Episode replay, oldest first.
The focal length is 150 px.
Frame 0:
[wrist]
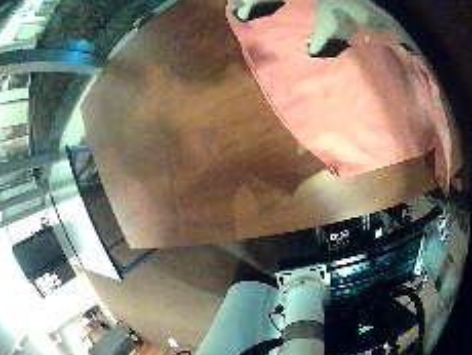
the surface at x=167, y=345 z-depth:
227 cm.
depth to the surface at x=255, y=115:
27 cm.
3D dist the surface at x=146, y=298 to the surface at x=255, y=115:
308 cm.
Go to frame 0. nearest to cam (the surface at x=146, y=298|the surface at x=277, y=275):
The surface at x=277, y=275.
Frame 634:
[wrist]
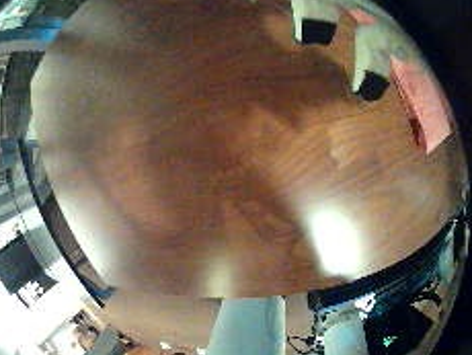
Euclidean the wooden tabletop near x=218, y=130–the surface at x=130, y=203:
14 cm.
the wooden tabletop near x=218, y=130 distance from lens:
13 cm.
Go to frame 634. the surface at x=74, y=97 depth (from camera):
13 cm.
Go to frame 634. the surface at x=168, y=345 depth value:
186 cm.
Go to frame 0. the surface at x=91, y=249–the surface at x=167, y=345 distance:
454 cm.
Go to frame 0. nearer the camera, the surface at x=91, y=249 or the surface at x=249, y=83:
The surface at x=249, y=83.
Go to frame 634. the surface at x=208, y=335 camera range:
144 cm.
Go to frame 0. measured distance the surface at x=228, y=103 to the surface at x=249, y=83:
5 cm.
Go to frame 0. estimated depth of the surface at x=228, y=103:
27 cm.
